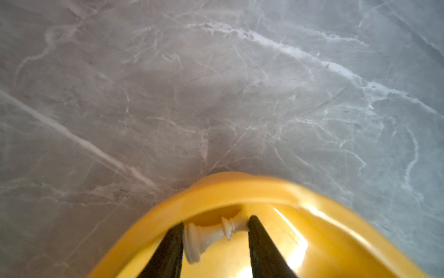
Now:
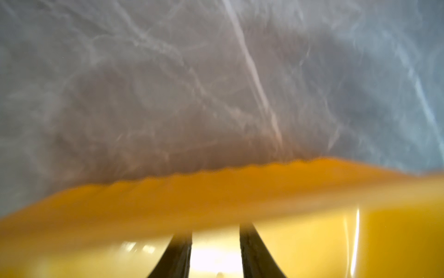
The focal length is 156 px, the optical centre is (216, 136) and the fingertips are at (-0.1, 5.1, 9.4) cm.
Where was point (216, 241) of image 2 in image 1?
out of view
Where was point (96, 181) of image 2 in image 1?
out of view
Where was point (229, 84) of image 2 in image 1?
[79, 172]
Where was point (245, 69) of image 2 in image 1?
[84, 151]
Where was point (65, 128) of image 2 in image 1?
out of view
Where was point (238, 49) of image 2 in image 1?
[69, 141]
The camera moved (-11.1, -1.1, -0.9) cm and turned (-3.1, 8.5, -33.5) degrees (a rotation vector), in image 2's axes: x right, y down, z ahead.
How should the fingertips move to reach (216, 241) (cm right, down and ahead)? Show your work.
Same point in image 1: out of view, so can't triangulate
Depth by eye ≈ 11.0 cm
Right of the camera ≈ 0.0 cm
Down from the camera ≈ 7.0 cm
Offset = (right, down, depth) - fingertips = (0.0, 7.0, 11.0) - (-0.1, 5.1, 9.4) = (0.1, 1.9, 1.6) cm
Between the fingers? no
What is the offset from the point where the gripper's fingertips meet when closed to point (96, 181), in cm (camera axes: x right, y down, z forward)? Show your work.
Same point in image 1: out of view, so can't triangulate
Depth by eye ≈ 9.5 cm
Right of the camera = (x - centre x) * depth / focal length = (96 - 216) * 9.5 / 156 = -7.3 cm
Down from the camera = (y - centre y) * depth / focal length = (181 - 136) * 9.5 / 156 = 2.7 cm
Offset = (right, down, depth) - fingertips = (-7.3, 2.7, 9.5) - (-0.1, 5.1, 9.4) = (-7.2, -2.4, 0.1) cm
Between the fingers? no
